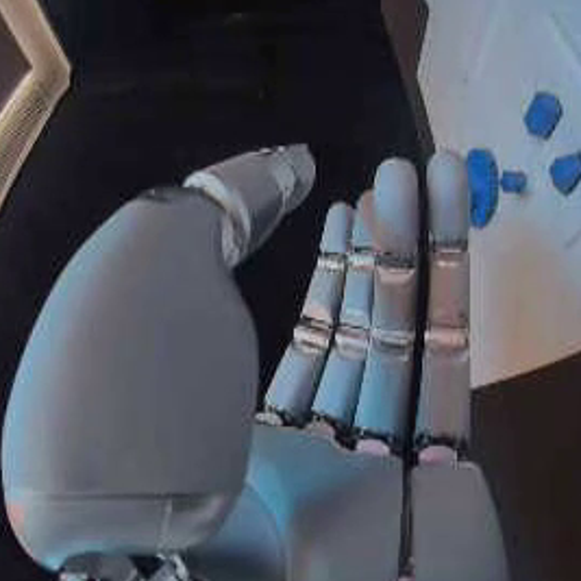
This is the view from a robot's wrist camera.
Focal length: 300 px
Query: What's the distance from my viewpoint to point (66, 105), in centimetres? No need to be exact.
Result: That's 105 centimetres.
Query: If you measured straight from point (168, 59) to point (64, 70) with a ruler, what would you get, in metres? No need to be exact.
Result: 0.90 metres or so.
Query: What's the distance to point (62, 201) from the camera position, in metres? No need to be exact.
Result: 0.87 metres, roughly.
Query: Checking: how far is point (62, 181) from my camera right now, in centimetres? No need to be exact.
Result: Estimated at 90 centimetres.
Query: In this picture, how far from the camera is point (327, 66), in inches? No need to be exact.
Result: 32 inches or so.
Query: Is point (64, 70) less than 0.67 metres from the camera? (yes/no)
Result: no
